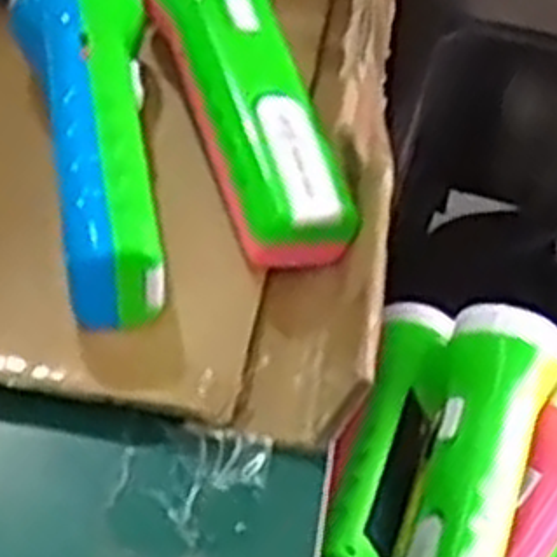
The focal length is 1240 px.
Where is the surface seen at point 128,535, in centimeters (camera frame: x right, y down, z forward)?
(-5.0, 8.5, 41.0)

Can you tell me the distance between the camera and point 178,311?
453mm

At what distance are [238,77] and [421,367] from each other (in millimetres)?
176

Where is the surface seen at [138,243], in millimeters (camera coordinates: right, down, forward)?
(-47, -12, 421)

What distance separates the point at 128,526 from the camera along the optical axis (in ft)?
1.351

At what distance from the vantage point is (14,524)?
40.8cm

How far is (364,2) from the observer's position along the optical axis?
52.2 cm

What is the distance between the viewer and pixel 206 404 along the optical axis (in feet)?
1.423

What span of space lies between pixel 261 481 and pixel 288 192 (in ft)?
0.349

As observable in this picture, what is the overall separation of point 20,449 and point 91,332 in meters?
0.049

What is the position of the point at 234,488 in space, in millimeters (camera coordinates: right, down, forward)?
(-15, 72, 423)

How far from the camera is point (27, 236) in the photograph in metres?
0.449

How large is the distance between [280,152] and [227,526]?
0.142m

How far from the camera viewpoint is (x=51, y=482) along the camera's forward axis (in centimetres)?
41.7

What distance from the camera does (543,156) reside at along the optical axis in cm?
78.7

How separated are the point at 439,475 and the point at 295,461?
0.455 feet

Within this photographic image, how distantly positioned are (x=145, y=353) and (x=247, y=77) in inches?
4.71

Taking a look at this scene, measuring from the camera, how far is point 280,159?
46.6 centimetres
